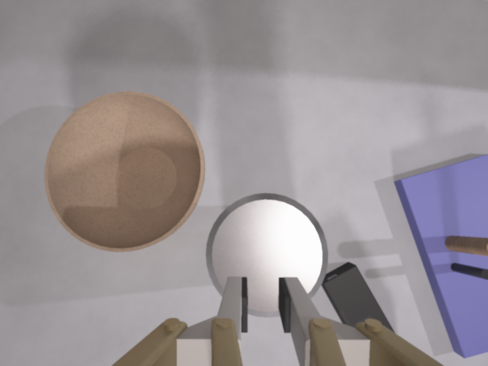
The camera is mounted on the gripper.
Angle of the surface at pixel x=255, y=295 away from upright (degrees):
90
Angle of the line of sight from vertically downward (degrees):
8
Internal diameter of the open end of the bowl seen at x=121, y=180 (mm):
121
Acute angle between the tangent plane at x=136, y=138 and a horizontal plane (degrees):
40
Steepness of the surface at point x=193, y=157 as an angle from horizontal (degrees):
55
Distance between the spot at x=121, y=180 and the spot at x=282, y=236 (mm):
190
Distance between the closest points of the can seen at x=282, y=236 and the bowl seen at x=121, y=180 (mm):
27
